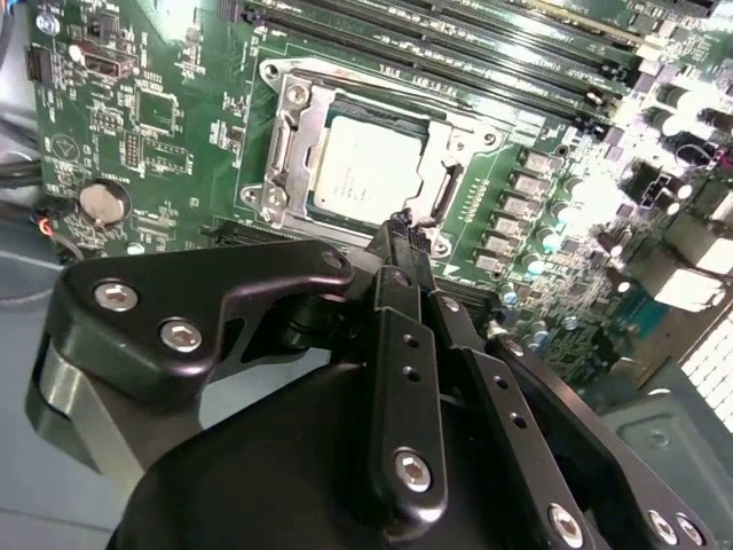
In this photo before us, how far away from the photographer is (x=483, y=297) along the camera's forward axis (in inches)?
9.09

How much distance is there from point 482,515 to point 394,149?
5.83 inches

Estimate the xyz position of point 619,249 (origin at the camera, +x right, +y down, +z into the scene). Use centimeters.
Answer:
(11.6, -1.1, 20.5)

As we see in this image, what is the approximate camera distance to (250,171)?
0.204m

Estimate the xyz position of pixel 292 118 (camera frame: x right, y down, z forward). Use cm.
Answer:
(-3.0, -6.4, 18.7)

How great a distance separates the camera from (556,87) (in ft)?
0.583

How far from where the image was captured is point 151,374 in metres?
0.065

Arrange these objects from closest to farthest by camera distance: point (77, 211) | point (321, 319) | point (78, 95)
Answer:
point (321, 319), point (78, 95), point (77, 211)

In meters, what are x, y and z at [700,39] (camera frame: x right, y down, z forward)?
(0.126, -0.088, 0.169)

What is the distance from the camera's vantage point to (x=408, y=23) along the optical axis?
168 mm

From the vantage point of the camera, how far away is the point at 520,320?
24.3cm

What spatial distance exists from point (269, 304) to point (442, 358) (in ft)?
0.138

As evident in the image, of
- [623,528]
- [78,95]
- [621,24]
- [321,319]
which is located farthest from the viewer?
[78,95]

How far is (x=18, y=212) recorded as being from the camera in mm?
236

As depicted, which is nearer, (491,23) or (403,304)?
(403,304)

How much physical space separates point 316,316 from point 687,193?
6.85 inches

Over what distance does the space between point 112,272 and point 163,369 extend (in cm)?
2.1

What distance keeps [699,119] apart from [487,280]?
0.111 m

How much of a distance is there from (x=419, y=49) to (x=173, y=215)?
135mm

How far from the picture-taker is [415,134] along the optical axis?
187 mm

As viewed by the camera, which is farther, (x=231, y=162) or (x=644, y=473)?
(x=231, y=162)

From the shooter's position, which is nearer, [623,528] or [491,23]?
[623,528]

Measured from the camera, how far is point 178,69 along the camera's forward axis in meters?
0.182
